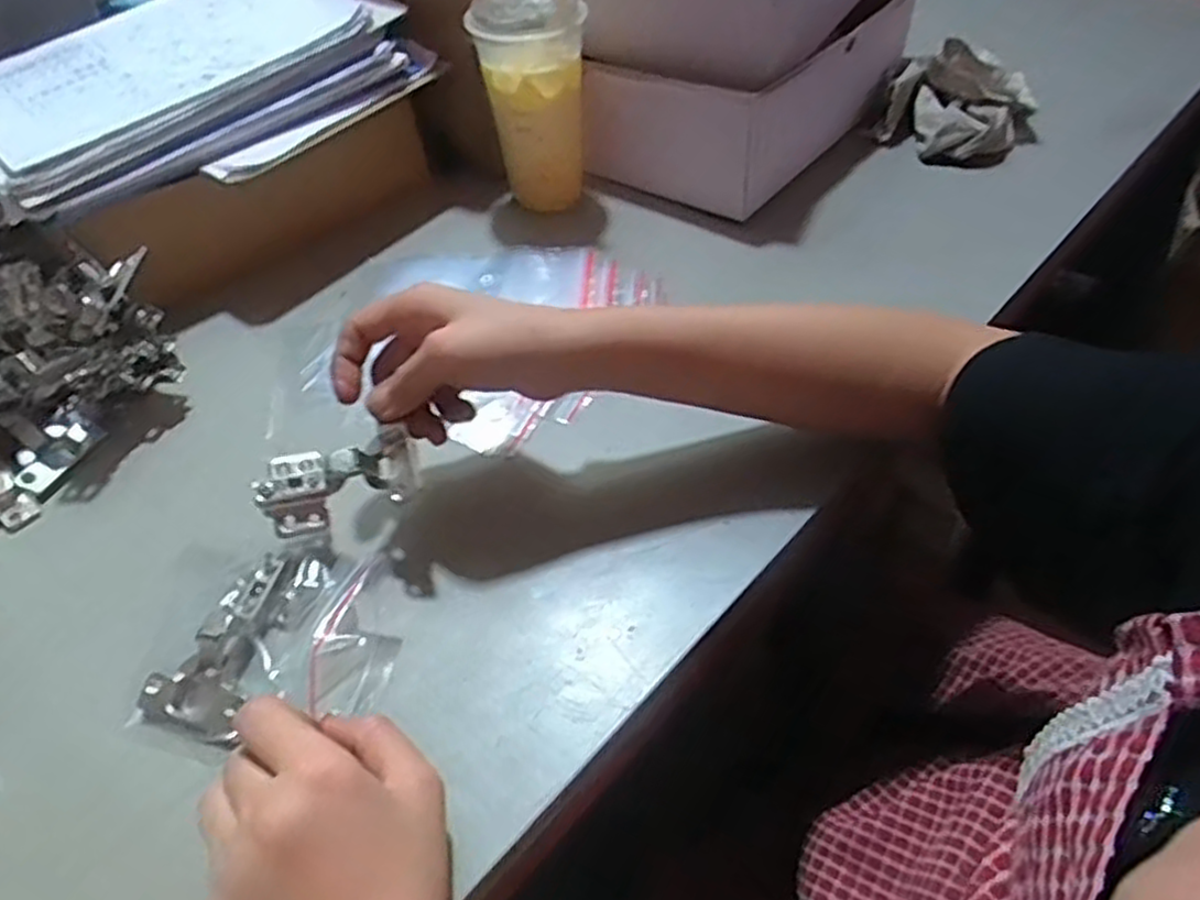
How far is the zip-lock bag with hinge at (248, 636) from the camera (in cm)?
42.1
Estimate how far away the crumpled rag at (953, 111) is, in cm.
78.4
